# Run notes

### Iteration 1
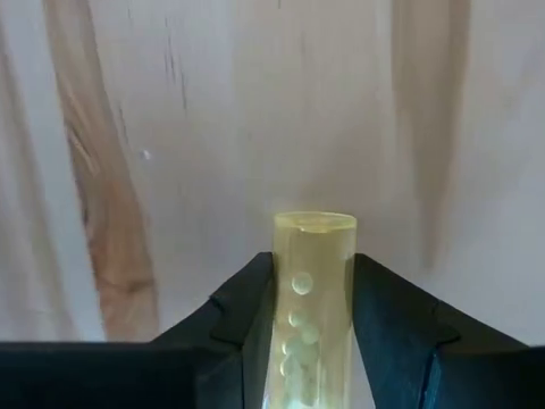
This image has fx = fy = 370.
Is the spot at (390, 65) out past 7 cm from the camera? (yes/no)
Yes.
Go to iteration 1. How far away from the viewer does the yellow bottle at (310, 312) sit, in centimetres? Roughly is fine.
10 cm.
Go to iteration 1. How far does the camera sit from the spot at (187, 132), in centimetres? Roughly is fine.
10 cm.

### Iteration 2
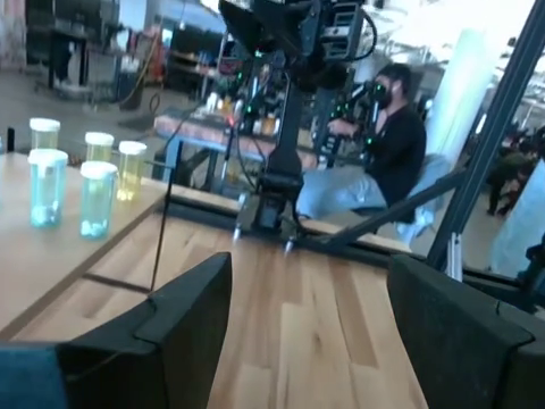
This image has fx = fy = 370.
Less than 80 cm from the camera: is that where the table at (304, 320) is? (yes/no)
Yes.
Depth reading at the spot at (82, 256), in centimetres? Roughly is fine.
29 cm.
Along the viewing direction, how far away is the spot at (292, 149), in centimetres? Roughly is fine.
67 cm.
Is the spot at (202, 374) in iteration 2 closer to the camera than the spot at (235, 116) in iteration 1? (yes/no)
Yes.
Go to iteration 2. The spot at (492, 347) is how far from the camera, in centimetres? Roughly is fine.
6 cm.
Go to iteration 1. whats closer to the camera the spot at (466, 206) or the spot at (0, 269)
The spot at (0, 269).
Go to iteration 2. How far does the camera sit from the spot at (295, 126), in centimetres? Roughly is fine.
64 cm.
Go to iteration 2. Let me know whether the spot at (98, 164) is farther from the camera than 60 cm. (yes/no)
No.
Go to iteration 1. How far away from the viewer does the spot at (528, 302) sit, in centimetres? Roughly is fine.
14 cm.
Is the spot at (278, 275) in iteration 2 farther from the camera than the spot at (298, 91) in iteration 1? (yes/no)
Yes.
